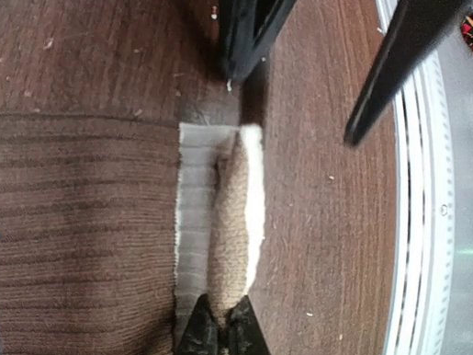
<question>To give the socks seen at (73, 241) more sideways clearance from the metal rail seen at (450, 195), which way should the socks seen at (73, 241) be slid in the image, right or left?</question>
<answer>Left.</answer>
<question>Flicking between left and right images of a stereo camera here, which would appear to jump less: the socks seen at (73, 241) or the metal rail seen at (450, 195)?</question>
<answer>The metal rail.</answer>
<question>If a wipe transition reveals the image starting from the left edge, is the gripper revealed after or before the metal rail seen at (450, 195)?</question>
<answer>Before.</answer>
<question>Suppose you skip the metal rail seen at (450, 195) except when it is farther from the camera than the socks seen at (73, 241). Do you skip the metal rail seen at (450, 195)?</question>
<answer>No.</answer>
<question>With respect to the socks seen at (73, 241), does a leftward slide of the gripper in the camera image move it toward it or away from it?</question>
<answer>Toward it.</answer>
